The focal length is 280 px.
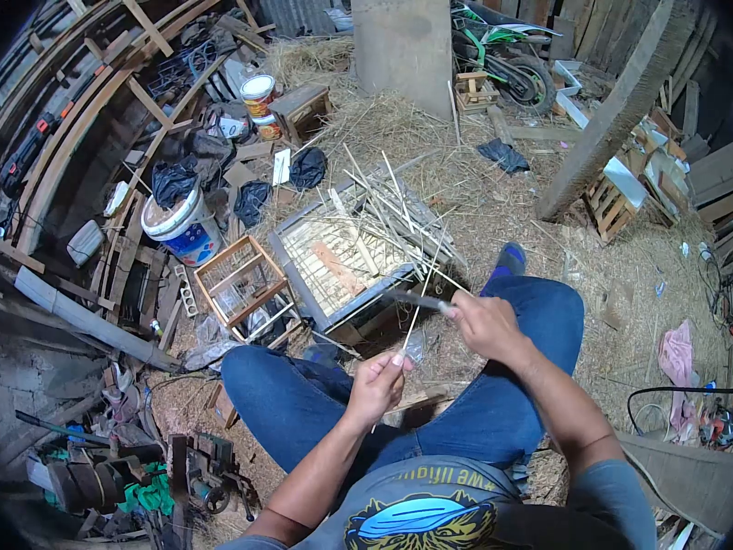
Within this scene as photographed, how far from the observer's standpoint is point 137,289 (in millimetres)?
1150

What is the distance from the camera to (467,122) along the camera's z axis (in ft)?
4.180

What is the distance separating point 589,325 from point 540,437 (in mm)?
663

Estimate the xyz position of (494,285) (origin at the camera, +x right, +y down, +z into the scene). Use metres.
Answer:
(0.424, 0.034, 0.869)

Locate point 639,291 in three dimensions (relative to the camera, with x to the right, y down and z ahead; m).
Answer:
(1.195, 0.059, 0.799)

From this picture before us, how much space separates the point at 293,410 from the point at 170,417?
2.741 ft

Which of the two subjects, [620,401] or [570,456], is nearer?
[570,456]

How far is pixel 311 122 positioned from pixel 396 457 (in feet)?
5.208

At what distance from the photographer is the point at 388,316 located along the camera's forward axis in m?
0.973

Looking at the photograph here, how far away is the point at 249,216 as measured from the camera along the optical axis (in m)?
1.222

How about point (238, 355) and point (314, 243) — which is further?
point (314, 243)

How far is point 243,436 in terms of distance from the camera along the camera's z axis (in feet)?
2.889

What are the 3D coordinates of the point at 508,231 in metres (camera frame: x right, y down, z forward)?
(0.558, -0.174, 1.010)

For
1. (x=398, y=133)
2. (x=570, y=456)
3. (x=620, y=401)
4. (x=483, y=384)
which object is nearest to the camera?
(x=570, y=456)

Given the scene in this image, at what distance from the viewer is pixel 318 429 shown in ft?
1.575

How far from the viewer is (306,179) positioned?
4.071ft

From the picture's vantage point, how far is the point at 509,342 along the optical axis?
1.180ft

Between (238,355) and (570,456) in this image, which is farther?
(238,355)

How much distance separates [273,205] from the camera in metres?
1.201

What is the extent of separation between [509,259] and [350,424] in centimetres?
83.7

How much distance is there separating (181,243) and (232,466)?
927 millimetres

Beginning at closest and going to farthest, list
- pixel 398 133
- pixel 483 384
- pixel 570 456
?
pixel 570 456 → pixel 483 384 → pixel 398 133

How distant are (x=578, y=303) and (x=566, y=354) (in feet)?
0.342
